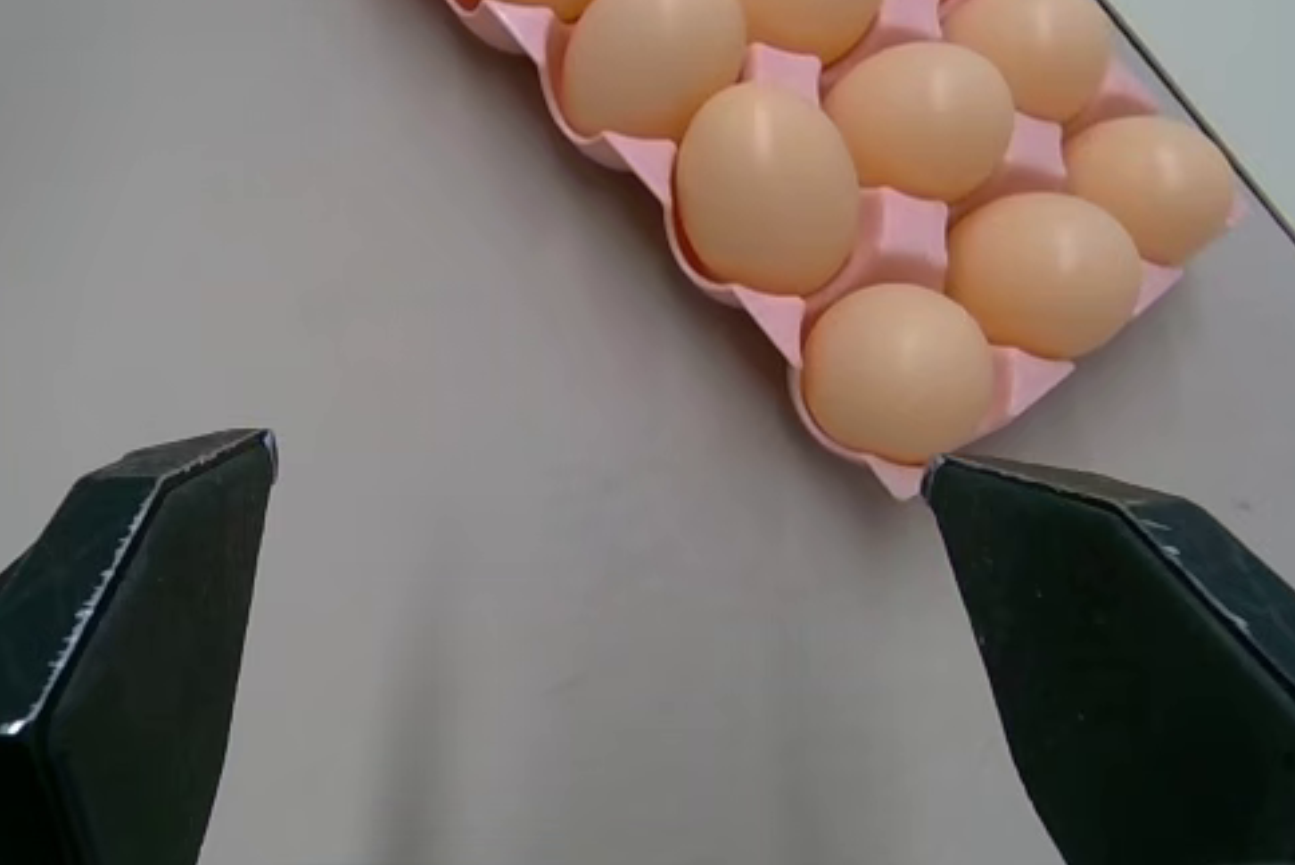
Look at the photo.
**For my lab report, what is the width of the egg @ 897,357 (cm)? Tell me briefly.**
The real-world width of the egg @ 897,357 is close to 3.8 cm.

